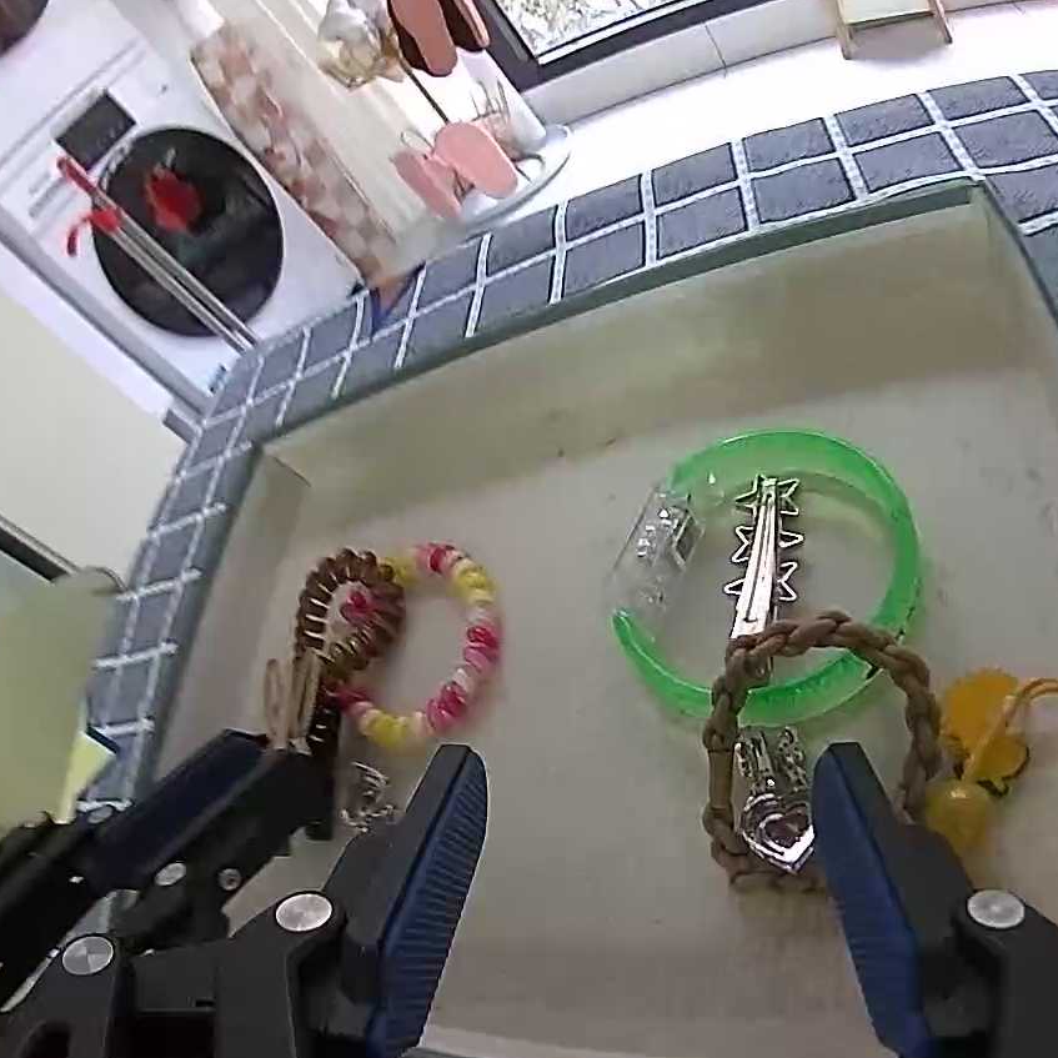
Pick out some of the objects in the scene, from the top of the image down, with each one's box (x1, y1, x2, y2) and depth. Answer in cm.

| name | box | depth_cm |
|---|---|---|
| green bracelet | [612, 430, 921, 726] | 19.6 |
| colorful beaded bracelet | [330, 543, 501, 751] | 20.5 |
| brown braided bracelet | [292, 548, 406, 757] | 22.8 |

